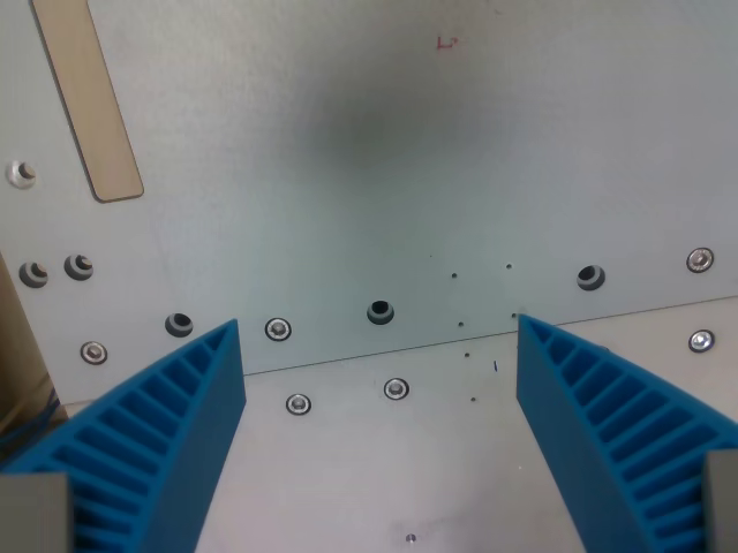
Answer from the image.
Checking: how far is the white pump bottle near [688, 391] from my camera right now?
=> White pump bottle not found.
Calculate the distance from point [186, 116] to point [145, 206].
=> 6.4cm.
depth from camera for the tan wooden strip
=> 41.5cm.
